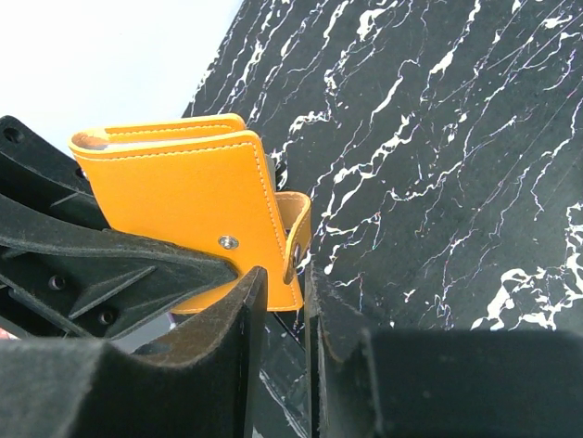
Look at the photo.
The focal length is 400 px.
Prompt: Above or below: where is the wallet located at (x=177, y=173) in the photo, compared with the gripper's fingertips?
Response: In the photo, the wallet located at (x=177, y=173) is above the gripper's fingertips.

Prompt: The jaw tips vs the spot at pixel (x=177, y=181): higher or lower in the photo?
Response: In the photo, the jaw tips appear lower than the spot at pixel (x=177, y=181).

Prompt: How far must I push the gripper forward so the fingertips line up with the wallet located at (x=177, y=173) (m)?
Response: 0.030 meters ahead.

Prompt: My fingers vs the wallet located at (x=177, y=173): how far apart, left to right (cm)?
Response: 3.9 centimeters to the left, more or less.

